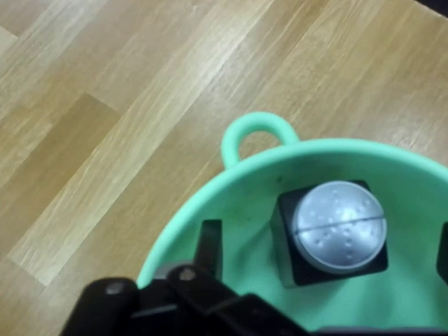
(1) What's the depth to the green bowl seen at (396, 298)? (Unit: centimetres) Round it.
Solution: It's about 20cm away.
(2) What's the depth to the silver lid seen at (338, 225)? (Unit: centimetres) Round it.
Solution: It's about 15cm away.
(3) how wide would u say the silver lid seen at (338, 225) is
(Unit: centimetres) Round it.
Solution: Somewhere near 3cm.
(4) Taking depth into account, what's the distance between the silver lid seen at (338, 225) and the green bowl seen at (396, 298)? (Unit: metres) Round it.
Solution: Close to 0.07m.
